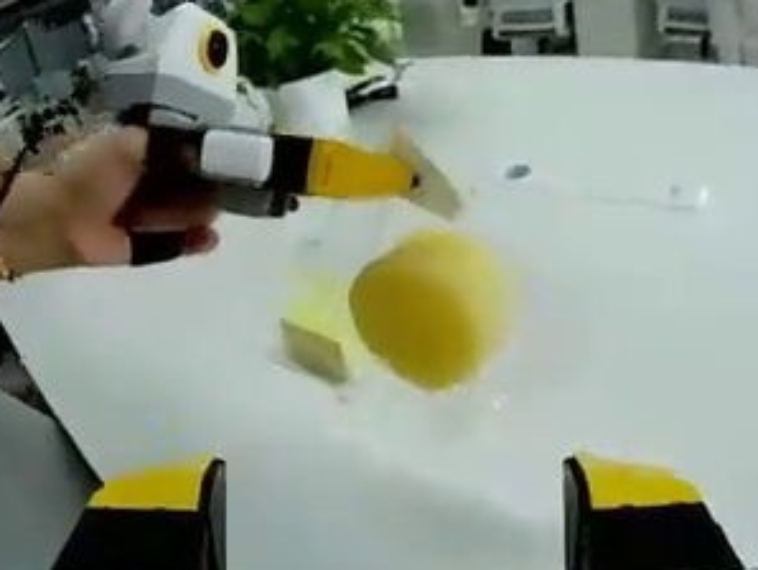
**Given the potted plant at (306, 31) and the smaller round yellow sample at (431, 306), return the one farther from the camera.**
The potted plant is farther.

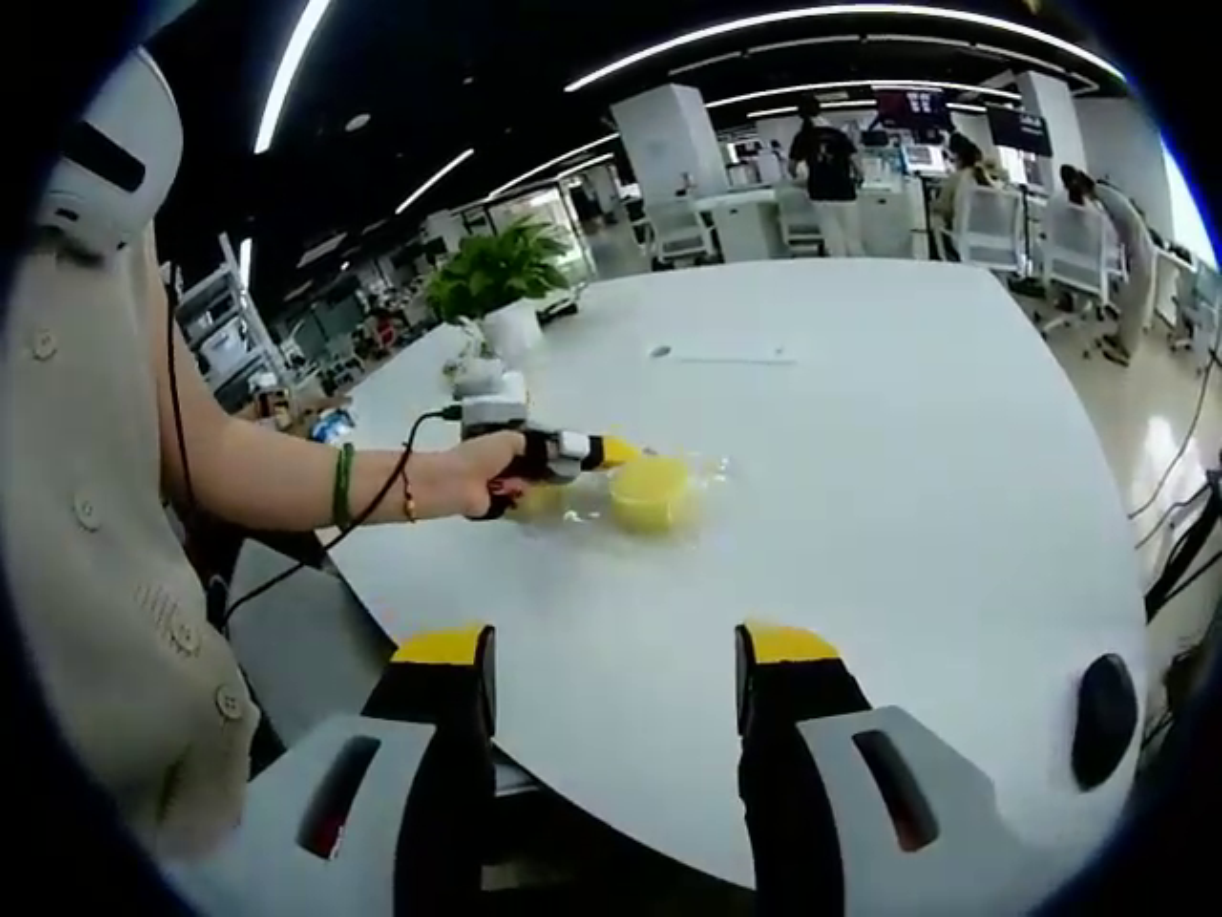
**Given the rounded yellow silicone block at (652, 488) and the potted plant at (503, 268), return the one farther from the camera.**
The potted plant is farther.

